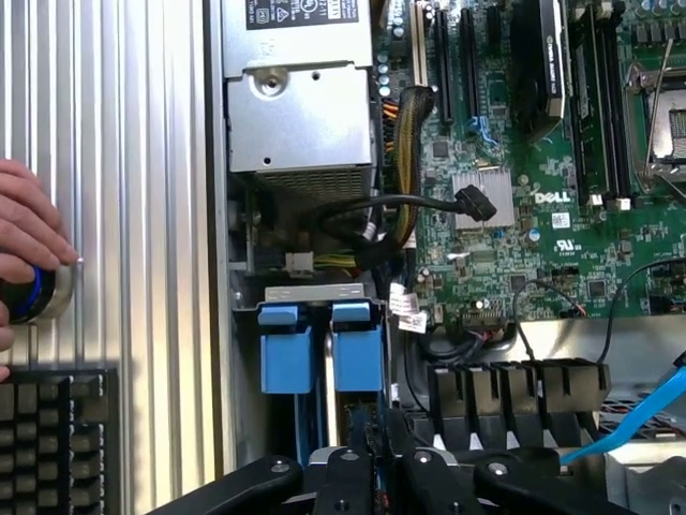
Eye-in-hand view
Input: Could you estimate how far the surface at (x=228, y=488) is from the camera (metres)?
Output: 0.092 m
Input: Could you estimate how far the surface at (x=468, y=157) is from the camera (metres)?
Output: 0.330 m
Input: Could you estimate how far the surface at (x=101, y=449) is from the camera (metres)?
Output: 0.326 m
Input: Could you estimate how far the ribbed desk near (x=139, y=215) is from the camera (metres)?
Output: 0.365 m
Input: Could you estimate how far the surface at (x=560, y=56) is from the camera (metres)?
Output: 0.260 m
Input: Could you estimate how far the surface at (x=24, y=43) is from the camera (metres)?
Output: 0.379 m
